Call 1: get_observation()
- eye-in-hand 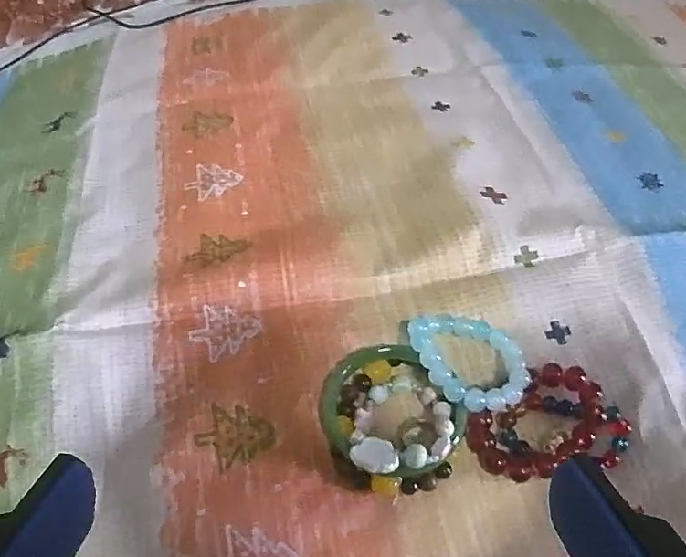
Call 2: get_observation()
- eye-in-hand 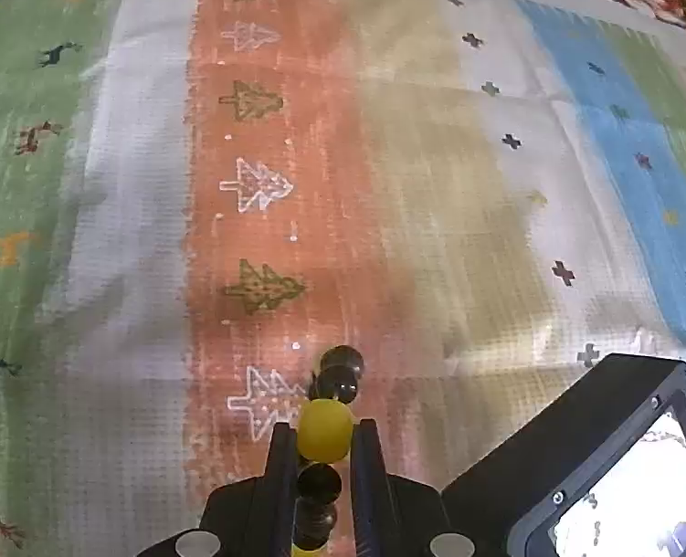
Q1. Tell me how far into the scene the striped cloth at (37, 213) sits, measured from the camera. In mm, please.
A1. ~285 millimetres

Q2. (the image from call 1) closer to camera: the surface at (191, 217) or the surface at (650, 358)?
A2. the surface at (650, 358)

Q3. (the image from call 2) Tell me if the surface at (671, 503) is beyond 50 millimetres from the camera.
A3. yes

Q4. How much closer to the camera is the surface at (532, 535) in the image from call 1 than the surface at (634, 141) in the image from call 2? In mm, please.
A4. 201 millimetres

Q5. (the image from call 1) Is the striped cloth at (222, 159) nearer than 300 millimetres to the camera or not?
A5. no

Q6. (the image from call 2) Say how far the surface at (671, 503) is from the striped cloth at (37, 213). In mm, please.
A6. ~324 millimetres

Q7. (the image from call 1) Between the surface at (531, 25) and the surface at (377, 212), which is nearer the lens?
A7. the surface at (377, 212)

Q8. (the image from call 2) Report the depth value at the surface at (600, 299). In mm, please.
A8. ~343 millimetres

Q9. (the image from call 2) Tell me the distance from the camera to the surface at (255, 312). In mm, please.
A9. ~288 millimetres

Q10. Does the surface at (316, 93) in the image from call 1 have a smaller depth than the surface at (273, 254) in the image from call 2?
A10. no

